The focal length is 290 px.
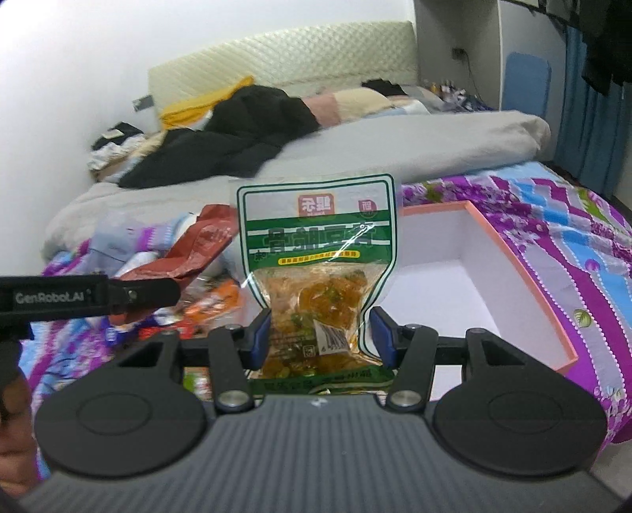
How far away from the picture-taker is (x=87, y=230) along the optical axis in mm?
659

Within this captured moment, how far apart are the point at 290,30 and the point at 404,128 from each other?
4.113 feet

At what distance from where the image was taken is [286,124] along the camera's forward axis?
0.901m

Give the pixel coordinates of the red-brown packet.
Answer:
(202, 247)

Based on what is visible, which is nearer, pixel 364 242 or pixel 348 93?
pixel 364 242

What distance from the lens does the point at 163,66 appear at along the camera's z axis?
148.2cm

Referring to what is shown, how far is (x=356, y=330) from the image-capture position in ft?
0.447

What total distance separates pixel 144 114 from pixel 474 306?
2.253 meters

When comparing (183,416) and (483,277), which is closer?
(183,416)

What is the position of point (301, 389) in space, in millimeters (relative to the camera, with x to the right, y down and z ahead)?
(-9, 68, 125)

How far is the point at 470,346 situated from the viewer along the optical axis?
77 millimetres

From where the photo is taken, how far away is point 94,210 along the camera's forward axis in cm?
71.6

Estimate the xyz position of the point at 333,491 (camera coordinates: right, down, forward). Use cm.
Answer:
(0.2, 3.8, 3.3)

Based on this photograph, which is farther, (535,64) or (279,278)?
(535,64)

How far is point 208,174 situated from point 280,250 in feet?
2.370

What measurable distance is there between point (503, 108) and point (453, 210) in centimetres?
163.2

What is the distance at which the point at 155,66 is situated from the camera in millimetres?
1479

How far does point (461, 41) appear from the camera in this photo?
5.144 feet
